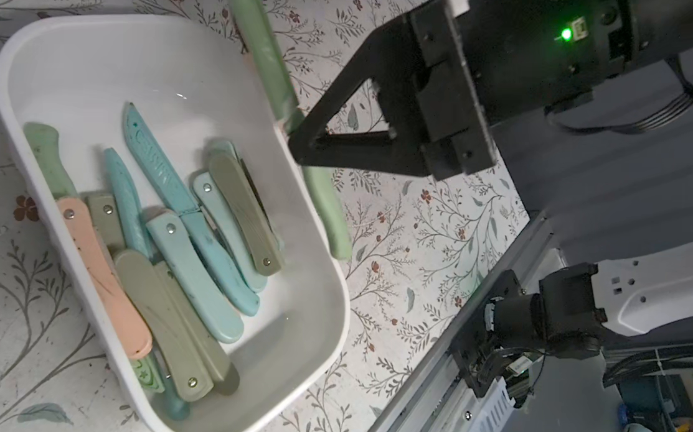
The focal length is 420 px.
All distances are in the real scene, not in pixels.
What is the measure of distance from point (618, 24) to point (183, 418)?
0.932 feet

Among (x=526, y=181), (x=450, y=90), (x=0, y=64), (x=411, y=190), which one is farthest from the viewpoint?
(x=526, y=181)

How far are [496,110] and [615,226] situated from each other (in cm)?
65.5

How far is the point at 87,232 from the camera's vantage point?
23.8 cm

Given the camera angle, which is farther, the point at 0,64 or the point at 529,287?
the point at 529,287

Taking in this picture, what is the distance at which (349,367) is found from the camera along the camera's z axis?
14.84 inches

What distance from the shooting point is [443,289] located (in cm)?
50.8

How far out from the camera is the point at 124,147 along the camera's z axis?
29.3 centimetres

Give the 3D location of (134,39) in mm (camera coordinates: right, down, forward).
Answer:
(-139, -108, 271)

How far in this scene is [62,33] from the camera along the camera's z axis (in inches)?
9.02

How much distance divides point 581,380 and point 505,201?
0.981 feet

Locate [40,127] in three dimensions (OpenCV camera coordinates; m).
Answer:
(-0.191, -0.051, 0.251)

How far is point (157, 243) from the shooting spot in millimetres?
274

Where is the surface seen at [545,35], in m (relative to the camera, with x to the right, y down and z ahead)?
(0.078, -0.067, 0.175)

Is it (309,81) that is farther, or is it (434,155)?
(309,81)

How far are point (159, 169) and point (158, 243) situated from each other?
2.21 inches

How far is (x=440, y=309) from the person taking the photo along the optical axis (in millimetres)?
491

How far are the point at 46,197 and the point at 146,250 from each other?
3.26 inches

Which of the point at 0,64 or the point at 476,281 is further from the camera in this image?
the point at 476,281

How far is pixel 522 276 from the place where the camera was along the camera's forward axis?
655 millimetres

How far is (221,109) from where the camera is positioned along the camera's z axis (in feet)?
1.114

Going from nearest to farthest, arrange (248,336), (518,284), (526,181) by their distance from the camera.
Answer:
(248,336), (518,284), (526,181)

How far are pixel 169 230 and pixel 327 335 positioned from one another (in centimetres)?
13.3
